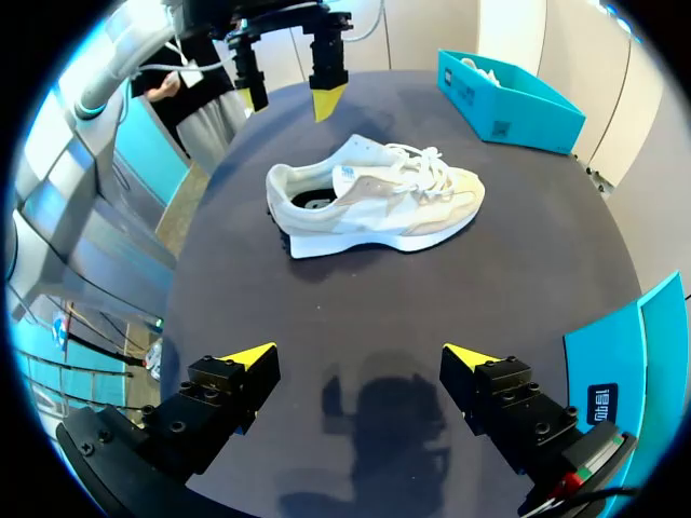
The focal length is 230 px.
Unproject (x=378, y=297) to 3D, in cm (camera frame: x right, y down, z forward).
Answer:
(2.2, 3.8, 27.4)

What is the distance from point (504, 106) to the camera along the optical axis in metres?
0.297

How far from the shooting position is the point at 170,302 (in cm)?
30.9

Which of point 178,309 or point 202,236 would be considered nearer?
point 178,309

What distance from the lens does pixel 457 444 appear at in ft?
0.598

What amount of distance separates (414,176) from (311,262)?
0.174 metres

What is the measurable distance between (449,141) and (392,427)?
1.627ft

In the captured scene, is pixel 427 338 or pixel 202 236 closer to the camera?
pixel 427 338

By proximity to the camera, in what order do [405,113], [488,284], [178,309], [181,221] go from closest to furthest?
1. [488,284]
2. [178,309]
3. [405,113]
4. [181,221]

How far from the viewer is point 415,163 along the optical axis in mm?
239

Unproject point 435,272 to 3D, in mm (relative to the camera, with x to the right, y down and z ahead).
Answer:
(95, 9, 278)

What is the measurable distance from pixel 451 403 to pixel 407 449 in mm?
74

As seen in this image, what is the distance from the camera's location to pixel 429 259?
0.286m

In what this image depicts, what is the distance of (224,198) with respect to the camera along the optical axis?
402 mm

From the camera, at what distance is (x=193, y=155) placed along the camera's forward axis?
34.03 inches

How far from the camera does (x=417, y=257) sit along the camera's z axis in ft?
0.951

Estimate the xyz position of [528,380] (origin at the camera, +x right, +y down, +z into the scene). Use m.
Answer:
(0.067, 0.046, 0.063)

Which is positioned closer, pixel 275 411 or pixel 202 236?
pixel 275 411

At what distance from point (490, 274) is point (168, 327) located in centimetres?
52.3

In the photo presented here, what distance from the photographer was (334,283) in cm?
28.8

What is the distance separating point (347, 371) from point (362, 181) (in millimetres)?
205

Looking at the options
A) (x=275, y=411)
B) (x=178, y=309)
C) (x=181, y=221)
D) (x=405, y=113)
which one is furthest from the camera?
(x=181, y=221)

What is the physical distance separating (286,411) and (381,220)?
0.838 ft
